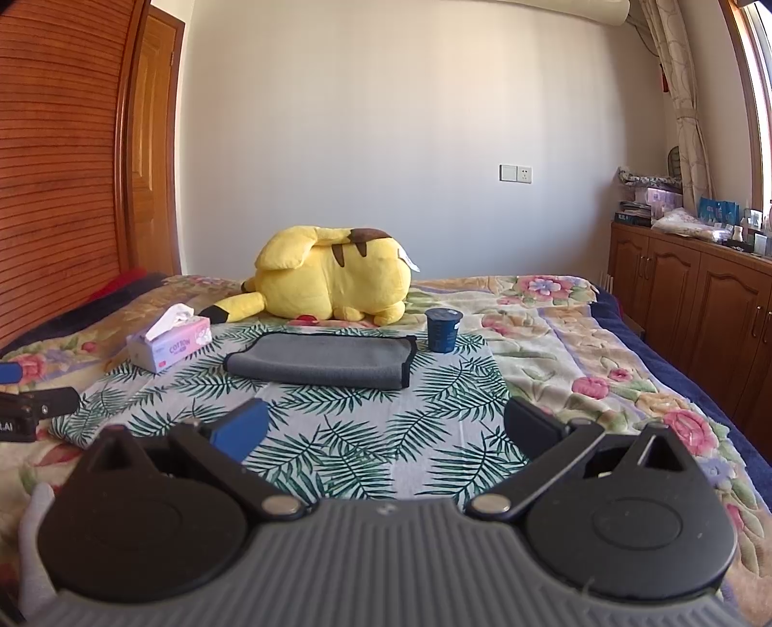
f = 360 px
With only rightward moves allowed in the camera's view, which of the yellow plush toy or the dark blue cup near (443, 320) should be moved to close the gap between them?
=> The yellow plush toy.
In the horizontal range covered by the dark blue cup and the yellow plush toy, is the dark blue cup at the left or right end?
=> Right.
